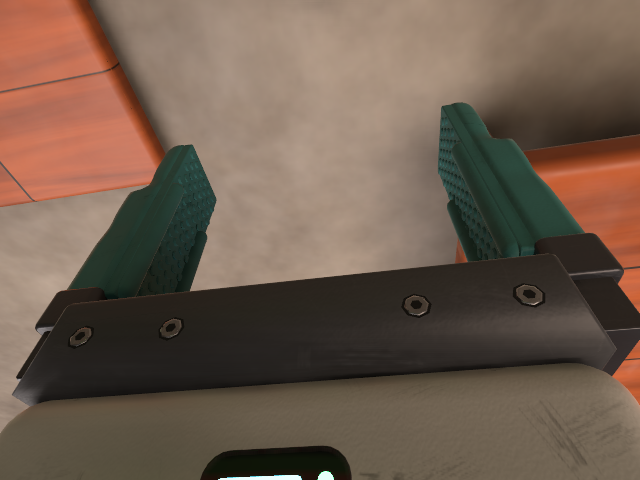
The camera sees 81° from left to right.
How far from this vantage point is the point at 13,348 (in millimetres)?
624

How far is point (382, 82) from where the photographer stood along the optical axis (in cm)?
33.0

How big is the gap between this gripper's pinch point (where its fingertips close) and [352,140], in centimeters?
22.9

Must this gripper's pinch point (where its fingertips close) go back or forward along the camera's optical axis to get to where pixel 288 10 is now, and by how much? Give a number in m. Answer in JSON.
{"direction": "forward", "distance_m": 0.143}

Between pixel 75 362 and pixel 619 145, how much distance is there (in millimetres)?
287

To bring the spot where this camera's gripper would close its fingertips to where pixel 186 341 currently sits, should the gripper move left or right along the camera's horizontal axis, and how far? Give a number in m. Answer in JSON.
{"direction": "left", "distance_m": 0.022}

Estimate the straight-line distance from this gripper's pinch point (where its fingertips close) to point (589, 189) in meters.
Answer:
0.187

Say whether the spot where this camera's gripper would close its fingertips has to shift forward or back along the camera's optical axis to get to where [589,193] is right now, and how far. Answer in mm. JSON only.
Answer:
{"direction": "forward", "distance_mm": 84}

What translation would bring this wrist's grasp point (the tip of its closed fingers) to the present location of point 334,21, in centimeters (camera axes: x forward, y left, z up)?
(14.8, -1.2, 14.1)

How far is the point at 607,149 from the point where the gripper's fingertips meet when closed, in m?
0.191

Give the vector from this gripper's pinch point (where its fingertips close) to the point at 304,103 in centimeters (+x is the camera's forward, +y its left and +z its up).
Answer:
(19.3, 1.4, 9.2)

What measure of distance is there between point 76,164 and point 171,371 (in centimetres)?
37.6

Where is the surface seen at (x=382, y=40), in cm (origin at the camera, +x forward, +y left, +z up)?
(30.7, -5.1, 16.4)

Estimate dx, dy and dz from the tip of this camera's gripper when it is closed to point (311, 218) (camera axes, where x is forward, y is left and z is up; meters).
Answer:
(0.284, 0.009, -0.008)

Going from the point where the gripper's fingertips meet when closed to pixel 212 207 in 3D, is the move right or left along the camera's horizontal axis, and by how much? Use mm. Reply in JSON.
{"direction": "left", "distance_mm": 44}

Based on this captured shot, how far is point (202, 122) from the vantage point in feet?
1.166

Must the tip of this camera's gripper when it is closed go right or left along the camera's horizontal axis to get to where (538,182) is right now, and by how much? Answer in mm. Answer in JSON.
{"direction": "right", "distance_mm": 56}

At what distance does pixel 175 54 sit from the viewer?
0.315 meters

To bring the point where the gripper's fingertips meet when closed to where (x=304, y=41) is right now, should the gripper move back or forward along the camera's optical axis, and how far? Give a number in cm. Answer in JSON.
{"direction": "forward", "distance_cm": 15.8}

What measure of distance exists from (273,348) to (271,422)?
0.039 ft
